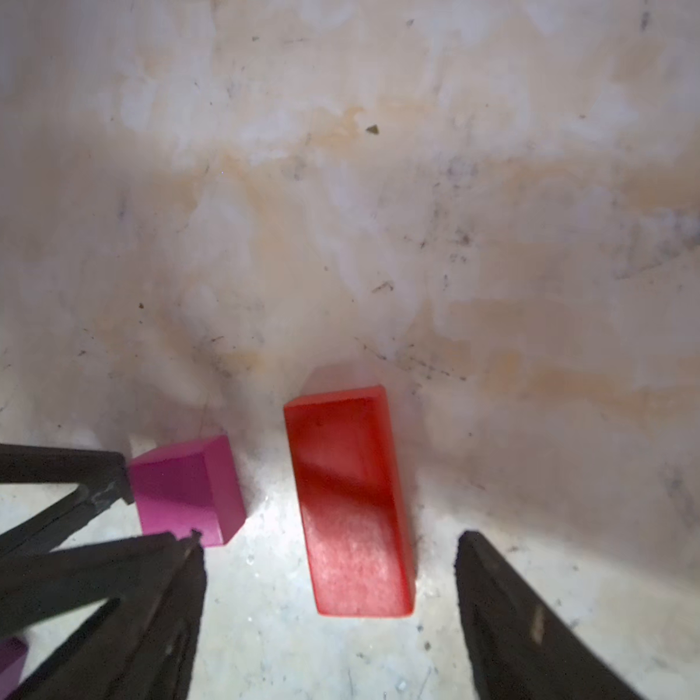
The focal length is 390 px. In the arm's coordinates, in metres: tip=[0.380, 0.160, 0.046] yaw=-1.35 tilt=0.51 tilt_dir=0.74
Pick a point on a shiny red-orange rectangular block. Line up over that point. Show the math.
Shiny red-orange rectangular block: pixel (349, 503)
Where the gripper would land: (343, 531)
Offset right in the image ≈ 0.002 m
Offset up in the image ≈ 0.008 m
Image right, in the arm's axes = (cos(yaw), sin(yaw)) = (cos(-1.35), sin(-1.35)) = (0.219, -0.976)
Image up, in the arm's axes = (-sin(yaw), cos(yaw)) = (0.976, 0.219)
Move = offset right × image right + offset up × image up = 0.002 × (0.219, -0.976) + 0.008 × (0.976, 0.219) = (0.008, 0.000) m
Goal = tip + move = (0.380, 0.160) + (0.008, 0.000) = (0.388, 0.160) m
Length of the move = √(0.008² + 0.000²) = 0.008 m
Lined up before moving (within 0.02 m)? 0.008 < 0.02, so yes
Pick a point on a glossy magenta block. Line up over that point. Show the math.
Glossy magenta block: pixel (186, 491)
Where the gripper would land: (343, 531)
Offset right in the image ≈ -0.053 m
Offset up in the image ≈ 0.006 m
Image right, in the arm's axes = (cos(yaw), sin(yaw)) = (cos(-1.35), sin(-1.35)) = (0.219, -0.976)
Image up, in the arm's axes = (-sin(yaw), cos(yaw)) = (0.976, 0.219)
Move = offset right × image right + offset up × image up = -0.053 × (0.219, -0.976) + 0.006 × (0.976, 0.219) = (-0.006, 0.053) m
Goal = tip + move = (0.380, 0.160) + (-0.006, 0.053) = (0.374, 0.213) m
Length of the move = √((-0.006)² + 0.053²) = 0.053 m
Lined up before moving (within 0.02 m)? 0.053 ≥ 0.02, so no
